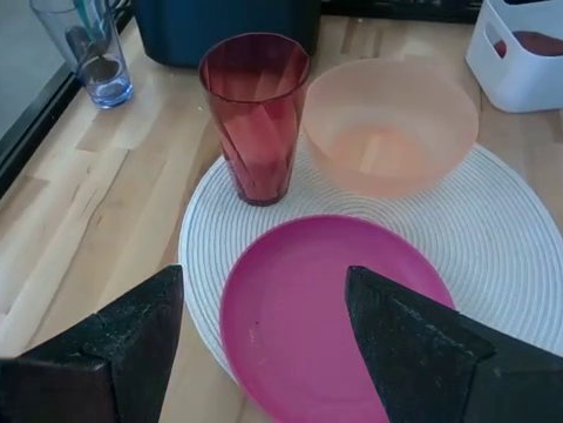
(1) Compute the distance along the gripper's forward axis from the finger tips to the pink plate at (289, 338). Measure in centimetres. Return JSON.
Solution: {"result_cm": 17.8}
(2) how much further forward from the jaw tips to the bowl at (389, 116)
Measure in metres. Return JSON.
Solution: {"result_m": 0.372}
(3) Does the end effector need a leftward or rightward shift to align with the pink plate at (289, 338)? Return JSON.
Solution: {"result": "right"}
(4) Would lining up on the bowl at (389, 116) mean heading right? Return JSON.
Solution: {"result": true}
